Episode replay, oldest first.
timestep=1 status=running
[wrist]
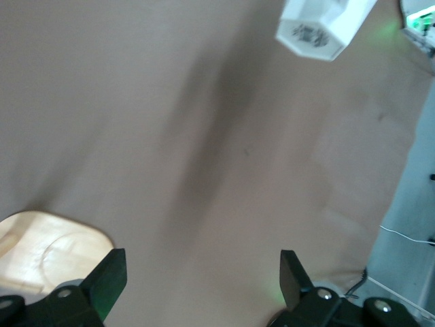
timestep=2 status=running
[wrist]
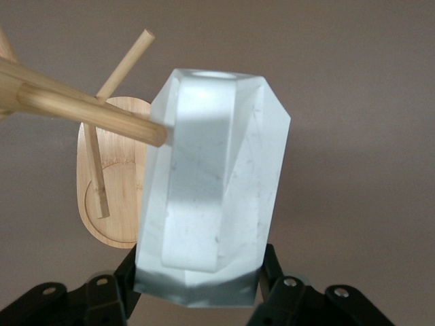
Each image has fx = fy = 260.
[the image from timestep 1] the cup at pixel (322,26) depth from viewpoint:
32.6 centimeters
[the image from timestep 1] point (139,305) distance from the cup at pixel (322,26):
60.7 centimeters
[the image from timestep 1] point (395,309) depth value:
9.5 centimeters
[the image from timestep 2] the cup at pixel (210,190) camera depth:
10.3 centimeters
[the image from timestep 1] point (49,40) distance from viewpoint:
48.8 centimeters
